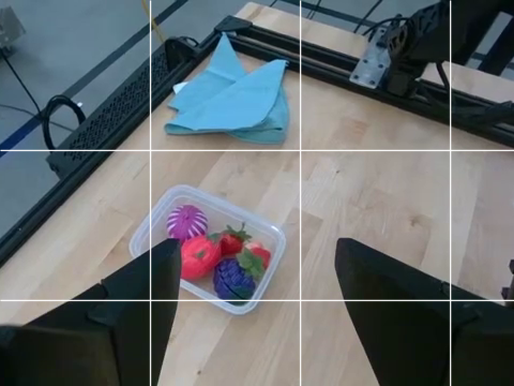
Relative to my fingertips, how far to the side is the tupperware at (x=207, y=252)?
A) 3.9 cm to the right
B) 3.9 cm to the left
B
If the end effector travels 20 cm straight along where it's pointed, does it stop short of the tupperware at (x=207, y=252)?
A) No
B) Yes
B
